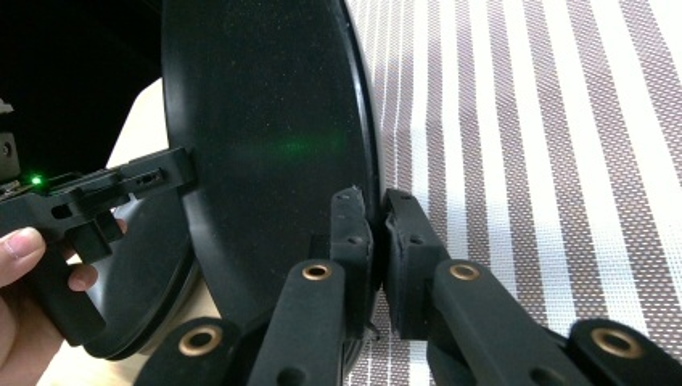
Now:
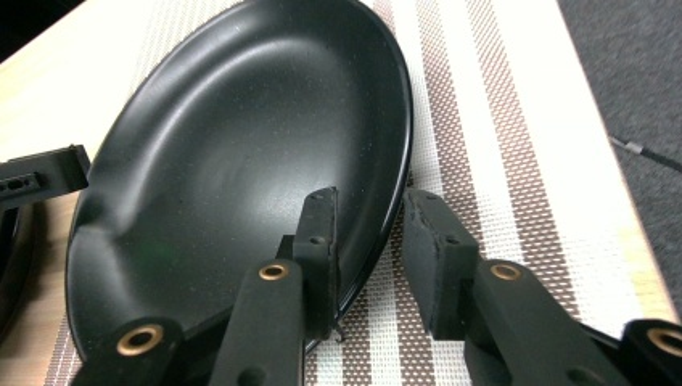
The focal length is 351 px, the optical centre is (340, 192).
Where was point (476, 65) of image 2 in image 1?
[639, 76]
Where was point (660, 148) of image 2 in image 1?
out of view
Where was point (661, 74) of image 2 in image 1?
out of view
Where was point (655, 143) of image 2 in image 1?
out of view
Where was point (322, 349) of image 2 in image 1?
hidden
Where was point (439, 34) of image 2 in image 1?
[598, 51]
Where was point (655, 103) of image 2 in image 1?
out of view
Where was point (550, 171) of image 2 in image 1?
out of view
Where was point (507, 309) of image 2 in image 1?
on the gripper
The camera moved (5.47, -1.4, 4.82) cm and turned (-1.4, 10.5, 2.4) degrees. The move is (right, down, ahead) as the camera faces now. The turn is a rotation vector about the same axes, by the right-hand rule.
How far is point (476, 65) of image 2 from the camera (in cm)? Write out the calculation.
Match in image 1: (639, 76)
Lens distortion: small
Corrected for the turn = (639, 76) rotated by (1.4, -10.5, -2.4) degrees = (539, 71)
Disparity in x = 539 - 476 = 63 px
Pixels from centre = 539 - 340 = 199 px
Depth = (focal length × move right - pixels from centre × move ahead) / disparity = (351 × 5.47 - 199 × 4.82) / 63 = (1919.97 - 959.18) / 63 = 960.79 / 63 = 15.3 cm
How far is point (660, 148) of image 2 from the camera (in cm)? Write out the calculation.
Match in image 1: out of view, so can't triangulate
Estimated depth ≈ 69.7 cm
